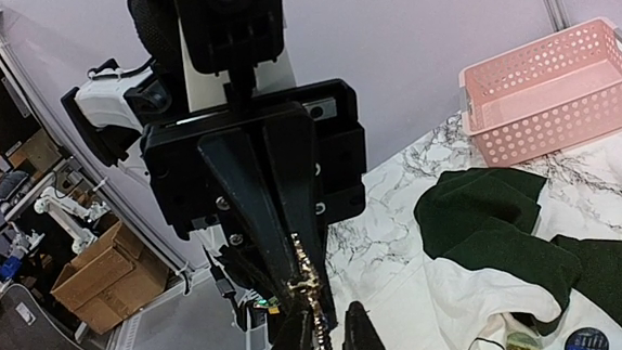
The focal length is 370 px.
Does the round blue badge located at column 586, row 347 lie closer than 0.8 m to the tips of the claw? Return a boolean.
True
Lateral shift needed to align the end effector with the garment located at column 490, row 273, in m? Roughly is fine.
Right by 0.16 m.
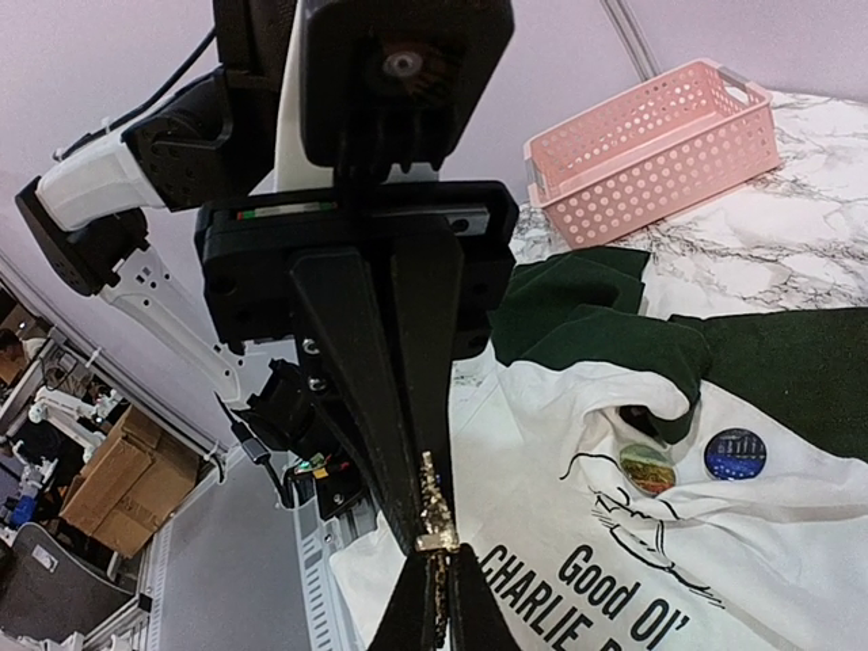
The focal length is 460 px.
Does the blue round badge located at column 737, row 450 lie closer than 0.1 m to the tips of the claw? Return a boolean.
False
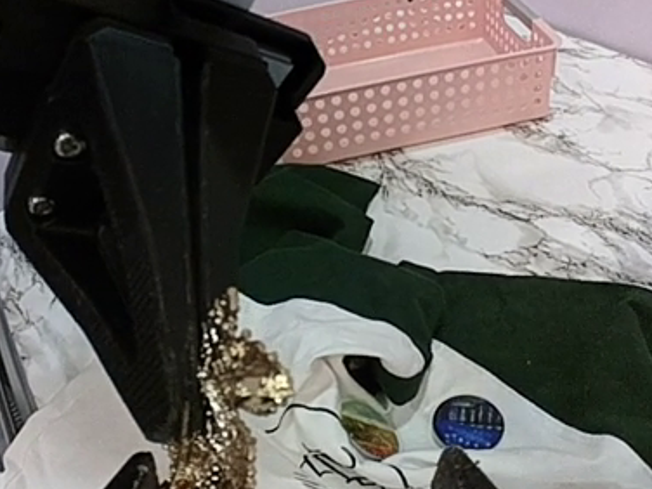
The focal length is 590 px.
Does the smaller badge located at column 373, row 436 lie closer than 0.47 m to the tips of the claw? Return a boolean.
True
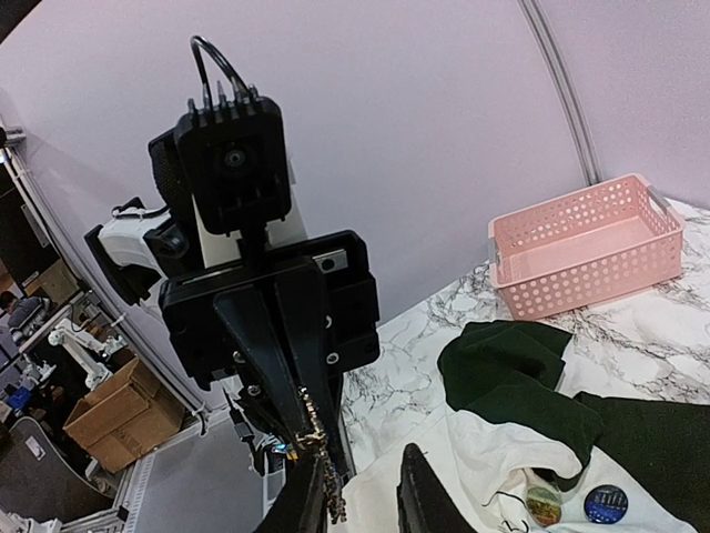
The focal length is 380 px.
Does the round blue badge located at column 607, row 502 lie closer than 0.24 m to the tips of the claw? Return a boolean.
False
